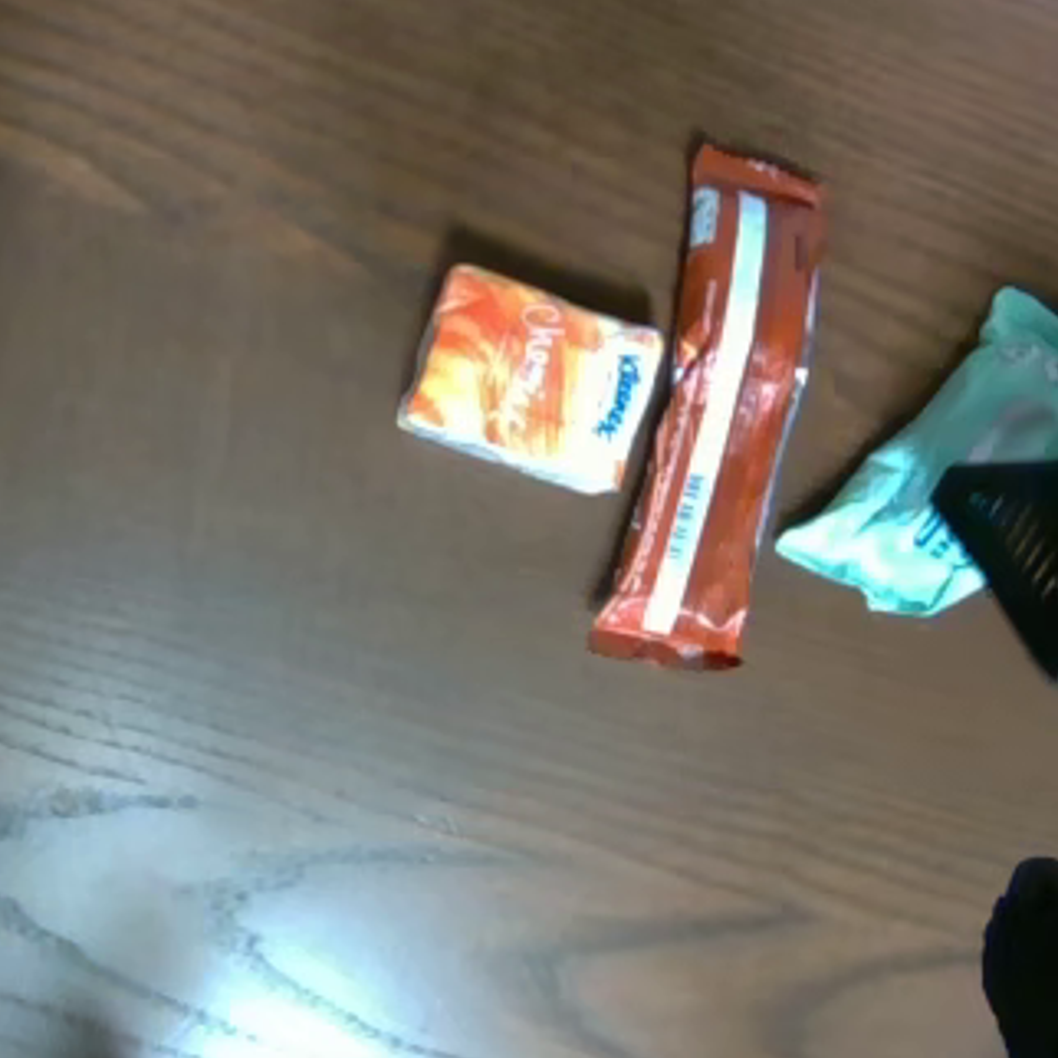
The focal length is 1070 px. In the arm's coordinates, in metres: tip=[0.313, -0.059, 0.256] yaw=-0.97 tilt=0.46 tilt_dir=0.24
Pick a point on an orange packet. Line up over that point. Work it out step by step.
Orange packet: at (675, 609)
Spot straight below the gripper: (334, 618)
Gap right in the image ≈ 0.108 m
Gap up in the image ≈ 0.006 m
Image right, in the arm's axes = (cos(yaw), sin(yaw)) = (cos(-0.97), sin(-0.97)) = (0.565, -0.825)
Image up, in the arm's axes = (-sin(yaw), cos(yaw)) = (0.825, 0.565)
Move = gap right × image right + gap up × image up = 0.108 × (0.565, -0.825) + 0.006 × (0.825, 0.565) = (0.066, -0.086) m
Goal = tip + move = (0.313, -0.059) + (0.066, -0.086) = (0.379, -0.145) m
Distance to move = √(0.066² + (-0.086)²) = 0.108 m
Lined up to begin with (within 0.02 m)? 0.108 ≥ 0.02, so no
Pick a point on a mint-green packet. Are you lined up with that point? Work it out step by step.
Mint-green packet: at (1039, 402)
Spot straight below the gripper: (334, 618)
Gap right in the image ≈ 0.236 m
Gap up in the image ≈ 0.077 m
Image right, in the arm's axes = (cos(yaw), sin(yaw)) = (cos(-0.97), sin(-0.97)) = (0.565, -0.825)
Image up, in the arm's axes = (-sin(yaw), cos(yaw)) = (0.825, 0.565)
Move = gap right × image right + gap up × image up = 0.236 × (0.565, -0.825) + 0.077 × (0.825, 0.565) = (0.197, -0.151) m
Goal = tip + move = (0.313, -0.059) + (0.197, -0.151) = (0.510, -0.210) m
Distance to move = √(0.197² + (-0.151)²) = 0.248 m
Lined up (within 0.02 m)? 0.248 ≥ 0.02, so no
